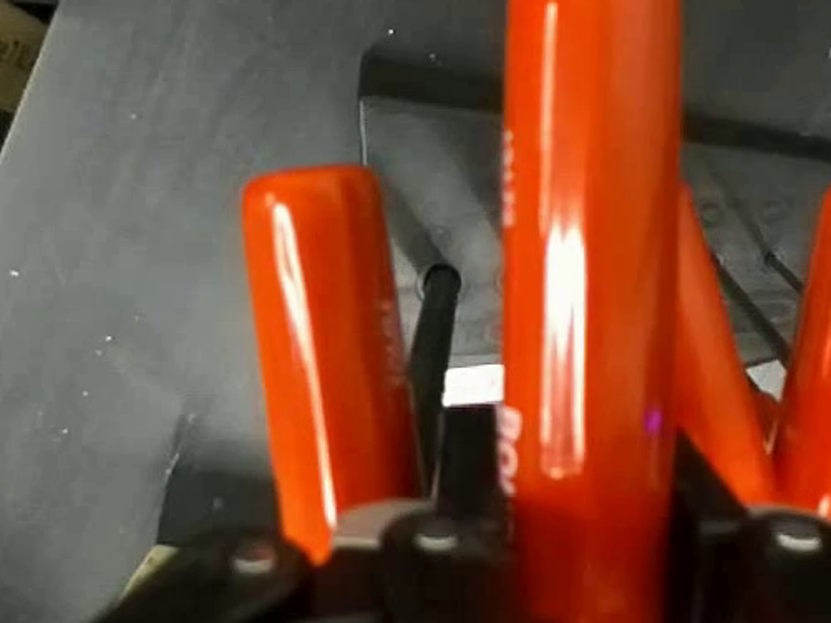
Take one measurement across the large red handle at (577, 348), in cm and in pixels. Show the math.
Actual span ~ 1.8 cm
Edge pixels: (503, 347), (666, 350)
Apparent span = sqrt((666 - 503)**2 + (350 - 347)**2) = 163 px
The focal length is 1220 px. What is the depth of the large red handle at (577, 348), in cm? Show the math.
Distance from the camera = focal length * actual span / apparent span = 1220 * 1.8 / 163 = 13.5 cm
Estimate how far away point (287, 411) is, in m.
0.165
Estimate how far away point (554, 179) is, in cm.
13.6
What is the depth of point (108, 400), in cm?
49.5
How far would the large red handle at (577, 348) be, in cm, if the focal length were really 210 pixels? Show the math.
Distance from the camera = focal length * actual span / apparent span = 210 * 1.8 / 163 = 2.3 cm
